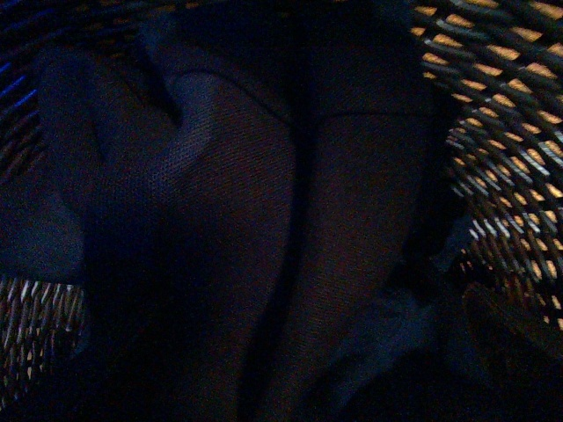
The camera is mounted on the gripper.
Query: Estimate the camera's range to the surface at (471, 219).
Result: 20.4 centimeters.
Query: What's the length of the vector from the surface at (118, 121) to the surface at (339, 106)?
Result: roughly 6.5 centimeters
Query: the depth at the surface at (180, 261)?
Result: Roughly 8.9 centimeters from the viewpoint.
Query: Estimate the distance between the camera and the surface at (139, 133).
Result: The depth is 9.6 centimeters.
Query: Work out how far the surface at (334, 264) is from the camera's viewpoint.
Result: Around 8.7 centimeters.
